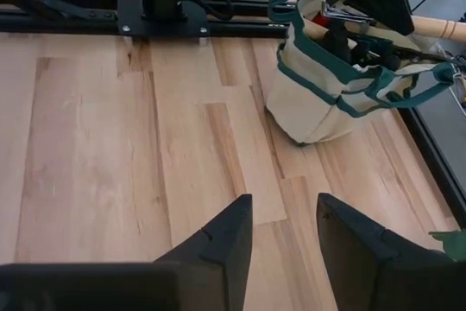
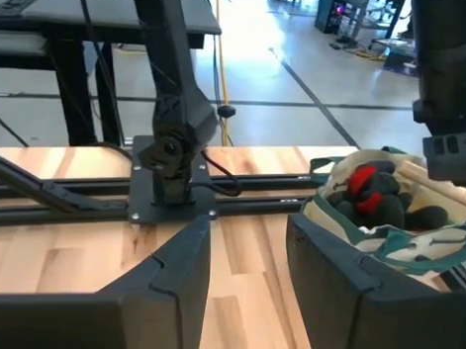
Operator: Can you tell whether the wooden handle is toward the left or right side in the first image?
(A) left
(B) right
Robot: B
